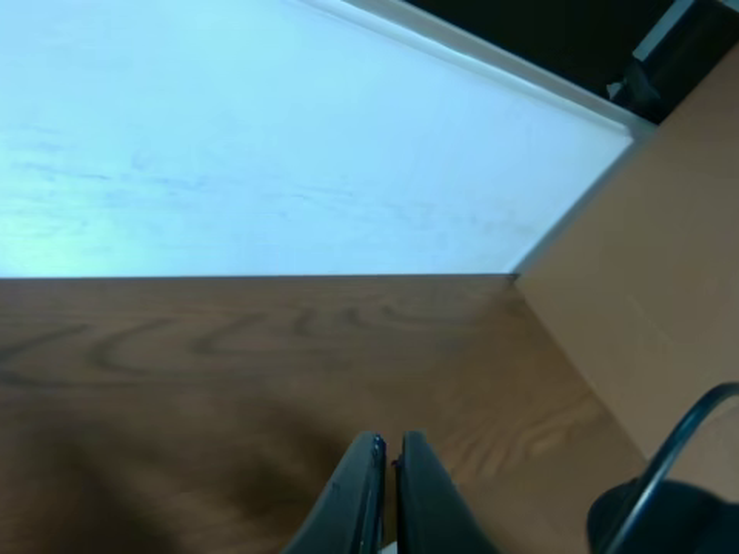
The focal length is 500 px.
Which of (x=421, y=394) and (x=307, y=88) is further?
(x=421, y=394)

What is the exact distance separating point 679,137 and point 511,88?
0.378 meters

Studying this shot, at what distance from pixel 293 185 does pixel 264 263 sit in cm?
13.5

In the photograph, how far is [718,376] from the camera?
2.485 ft

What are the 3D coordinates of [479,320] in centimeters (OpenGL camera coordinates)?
(19.7, -7.9, -89.2)

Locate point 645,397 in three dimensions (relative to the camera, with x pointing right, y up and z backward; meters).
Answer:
(0.476, -0.208, -0.846)

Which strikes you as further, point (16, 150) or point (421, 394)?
point (421, 394)

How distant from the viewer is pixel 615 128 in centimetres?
82.2

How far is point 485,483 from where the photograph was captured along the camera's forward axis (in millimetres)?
634

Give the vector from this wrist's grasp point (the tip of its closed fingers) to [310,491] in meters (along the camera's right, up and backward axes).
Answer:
(-0.062, -0.187, -0.418)

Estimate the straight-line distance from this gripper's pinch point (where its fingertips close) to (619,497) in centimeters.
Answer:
16.6

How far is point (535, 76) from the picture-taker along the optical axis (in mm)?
671

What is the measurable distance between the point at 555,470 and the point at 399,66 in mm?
588

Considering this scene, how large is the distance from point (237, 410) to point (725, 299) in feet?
2.391

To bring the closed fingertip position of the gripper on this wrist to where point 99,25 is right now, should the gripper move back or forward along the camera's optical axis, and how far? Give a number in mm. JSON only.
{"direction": "forward", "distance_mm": 284}

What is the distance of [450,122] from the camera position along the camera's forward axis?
0.634 meters

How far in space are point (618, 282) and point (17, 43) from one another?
35.21 inches

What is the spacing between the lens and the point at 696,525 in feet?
0.612

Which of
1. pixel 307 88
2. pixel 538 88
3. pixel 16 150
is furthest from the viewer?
pixel 538 88

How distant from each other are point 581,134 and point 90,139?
68.9 cm

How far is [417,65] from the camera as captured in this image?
0.542 metres

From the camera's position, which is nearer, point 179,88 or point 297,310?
point 179,88

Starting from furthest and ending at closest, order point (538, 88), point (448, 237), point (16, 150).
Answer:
1. point (448, 237)
2. point (538, 88)
3. point (16, 150)

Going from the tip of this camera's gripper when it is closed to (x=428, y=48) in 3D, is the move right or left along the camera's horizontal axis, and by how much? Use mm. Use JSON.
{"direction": "right", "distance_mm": 62}

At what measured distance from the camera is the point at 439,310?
0.854 m

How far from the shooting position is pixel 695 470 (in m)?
0.794

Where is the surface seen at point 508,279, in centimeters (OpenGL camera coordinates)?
(29.7, -0.5, -106.2)
